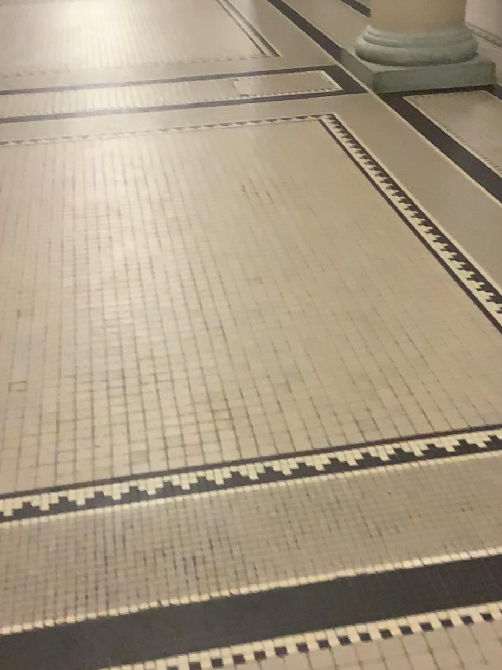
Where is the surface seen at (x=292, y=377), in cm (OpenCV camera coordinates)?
(12, 12, 236)

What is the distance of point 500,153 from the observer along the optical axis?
12.9 ft

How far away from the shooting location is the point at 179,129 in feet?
14.4

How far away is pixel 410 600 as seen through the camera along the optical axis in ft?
5.40

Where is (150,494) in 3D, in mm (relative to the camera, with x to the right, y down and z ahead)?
(-231, 369, 1974)

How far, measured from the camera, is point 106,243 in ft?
10.5

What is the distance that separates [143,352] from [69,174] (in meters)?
1.66

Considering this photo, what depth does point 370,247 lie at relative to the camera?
3080mm

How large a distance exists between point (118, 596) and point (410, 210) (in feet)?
7.02

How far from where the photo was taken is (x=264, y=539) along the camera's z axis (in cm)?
183

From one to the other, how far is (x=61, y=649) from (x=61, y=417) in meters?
0.77

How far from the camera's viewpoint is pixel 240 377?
2.38m

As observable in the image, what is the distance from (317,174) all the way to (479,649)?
8.40 ft

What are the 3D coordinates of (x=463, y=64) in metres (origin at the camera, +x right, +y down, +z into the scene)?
(1.22, -1.55, 4.94)

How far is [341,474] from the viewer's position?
6.58 feet

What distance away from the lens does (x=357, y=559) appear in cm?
176

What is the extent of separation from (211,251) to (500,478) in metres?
1.49
